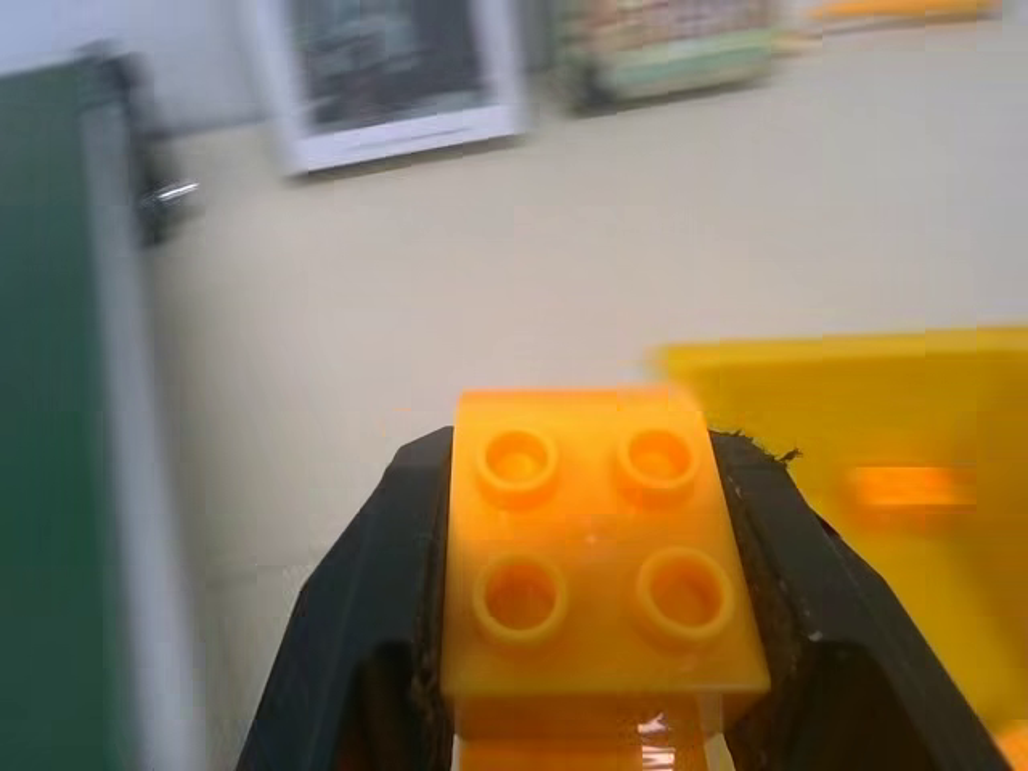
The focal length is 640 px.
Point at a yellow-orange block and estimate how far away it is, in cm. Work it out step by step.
Location: (599, 564)
Endpoints: (451, 544), (733, 539)
Size in pixels = √((733 - 451)² + (544 - 539)²) = 282 px
Actual size ≈ 3.2 cm
Distance from the camera = focal length · actual size / size in pixels = 640 · 3.2 / 282 = 7.3 cm
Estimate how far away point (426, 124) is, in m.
0.44
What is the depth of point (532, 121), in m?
0.47
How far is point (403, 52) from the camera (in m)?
0.42
